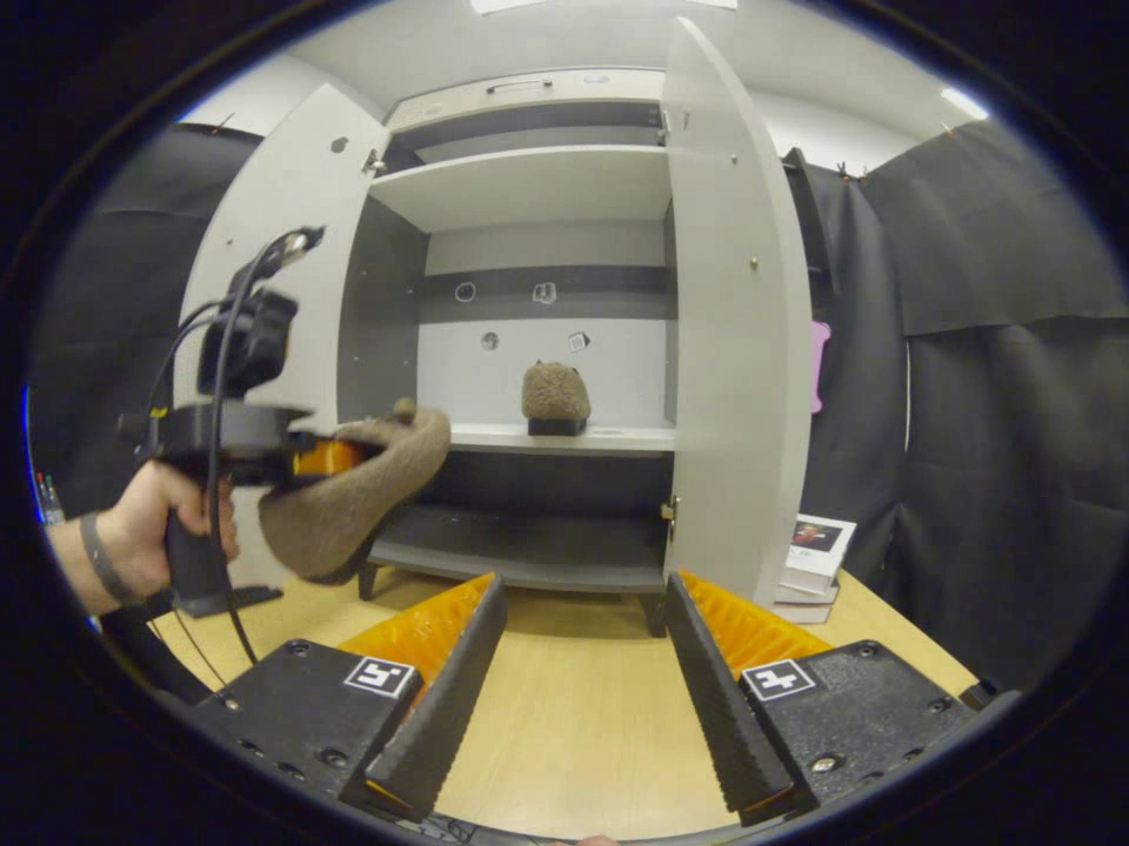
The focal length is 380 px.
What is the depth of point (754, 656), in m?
0.080
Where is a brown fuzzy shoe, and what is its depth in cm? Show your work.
Position in the image: (554, 395)
Edges: (522, 397), (587, 397)
Span in pixels = 587 - 522 = 65 px
Physical span ≈ 6.8 cm
Distance from the camera = focal length * physical span / span in pixels = 380 * 6.8 / 65 = 39.8 cm
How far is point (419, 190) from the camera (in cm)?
45.5
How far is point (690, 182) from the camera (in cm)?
29.6
